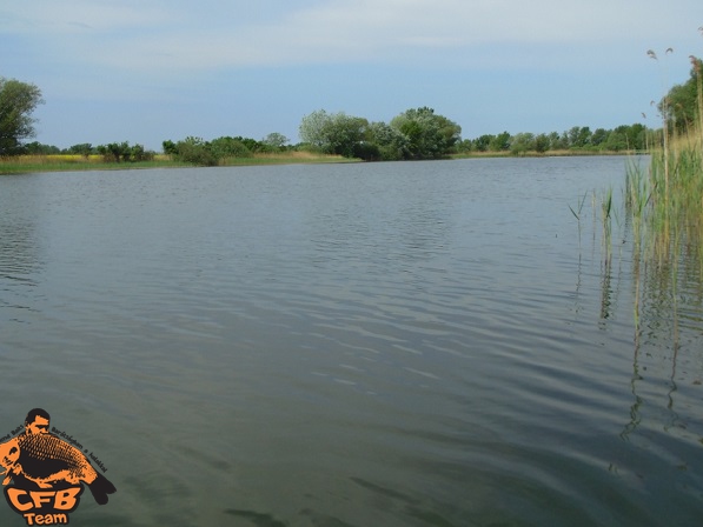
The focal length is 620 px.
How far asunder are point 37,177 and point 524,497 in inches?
1909

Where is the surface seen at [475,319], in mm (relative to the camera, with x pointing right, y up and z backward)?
(1421, -642, -7128)

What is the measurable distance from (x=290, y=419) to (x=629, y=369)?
9.89ft

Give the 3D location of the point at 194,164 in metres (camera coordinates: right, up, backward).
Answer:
(-16.59, 10.55, -65.89)

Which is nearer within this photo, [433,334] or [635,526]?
[635,526]

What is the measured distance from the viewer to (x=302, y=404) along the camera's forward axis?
16.0ft

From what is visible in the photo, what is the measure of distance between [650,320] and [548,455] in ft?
12.2

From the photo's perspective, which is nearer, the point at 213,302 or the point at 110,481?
the point at 110,481

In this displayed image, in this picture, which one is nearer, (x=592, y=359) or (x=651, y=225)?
(x=592, y=359)

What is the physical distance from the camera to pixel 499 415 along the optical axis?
15.0 feet

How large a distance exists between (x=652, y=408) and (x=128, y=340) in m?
5.01

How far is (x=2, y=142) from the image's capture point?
61.4 metres

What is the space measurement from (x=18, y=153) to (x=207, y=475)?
226ft

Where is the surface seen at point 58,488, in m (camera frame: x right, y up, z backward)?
(-1.69, -1.30, -3.62)

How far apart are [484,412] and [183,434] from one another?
219 centimetres

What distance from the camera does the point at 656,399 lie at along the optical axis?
4793 mm

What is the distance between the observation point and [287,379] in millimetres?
5412

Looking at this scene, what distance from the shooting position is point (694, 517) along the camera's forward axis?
3.29 m

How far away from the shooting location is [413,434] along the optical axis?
14.2ft

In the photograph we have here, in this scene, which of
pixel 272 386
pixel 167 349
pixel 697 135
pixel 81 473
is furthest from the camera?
pixel 697 135

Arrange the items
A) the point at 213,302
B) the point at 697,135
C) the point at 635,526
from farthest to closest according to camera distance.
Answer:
the point at 697,135
the point at 213,302
the point at 635,526

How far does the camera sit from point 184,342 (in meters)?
6.49

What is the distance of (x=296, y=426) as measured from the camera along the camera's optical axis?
4.49 meters
